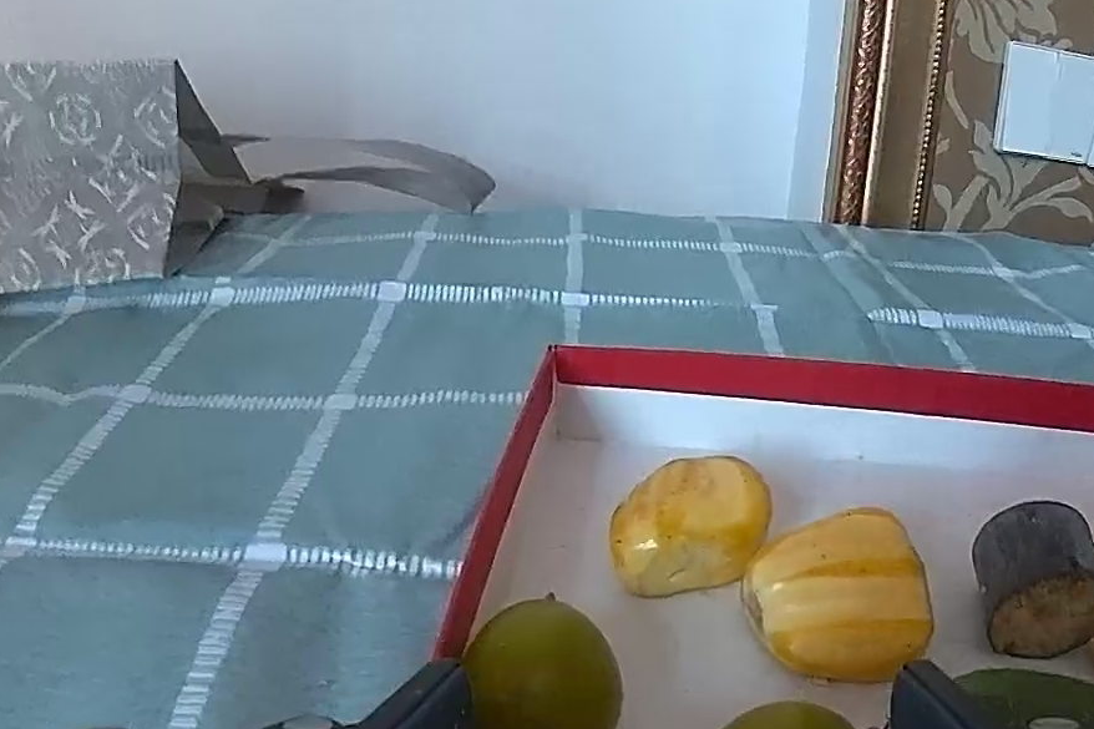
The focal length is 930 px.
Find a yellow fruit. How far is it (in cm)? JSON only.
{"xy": [835, 595], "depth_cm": 22.2}
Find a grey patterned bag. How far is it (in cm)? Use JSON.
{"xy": [11, 178], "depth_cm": 38.8}
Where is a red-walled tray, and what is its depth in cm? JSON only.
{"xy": [940, 449], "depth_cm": 32.1}
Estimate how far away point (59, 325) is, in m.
0.380
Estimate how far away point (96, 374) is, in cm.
34.2
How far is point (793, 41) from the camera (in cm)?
70.2
